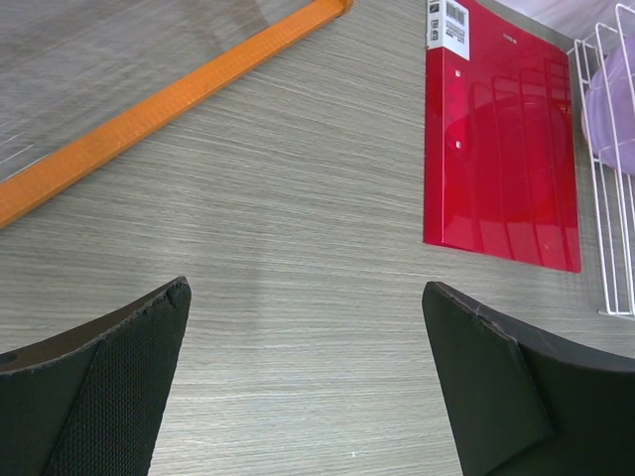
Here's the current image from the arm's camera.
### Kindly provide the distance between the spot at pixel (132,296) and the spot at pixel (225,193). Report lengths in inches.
Best guess: 4.0 in.

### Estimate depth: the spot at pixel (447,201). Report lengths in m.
About 0.389 m.

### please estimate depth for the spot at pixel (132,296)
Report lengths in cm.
Roughly 27.2 cm from the viewpoint.

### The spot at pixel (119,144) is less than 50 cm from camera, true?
Yep.

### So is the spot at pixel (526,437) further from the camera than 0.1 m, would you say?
Nope.

